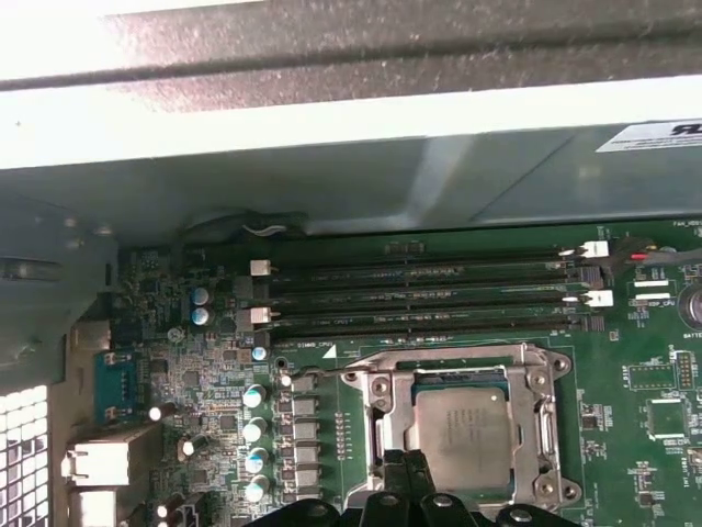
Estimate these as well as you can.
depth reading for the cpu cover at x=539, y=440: 18.7 centimeters
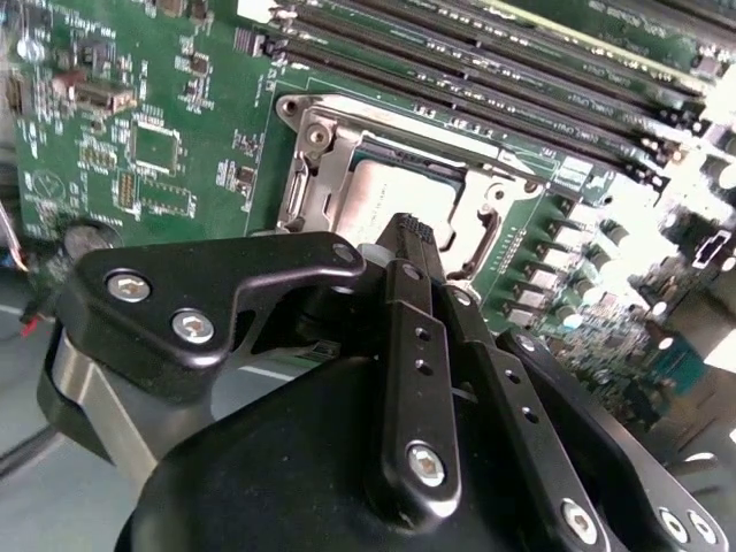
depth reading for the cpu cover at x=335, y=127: 15.9 centimeters
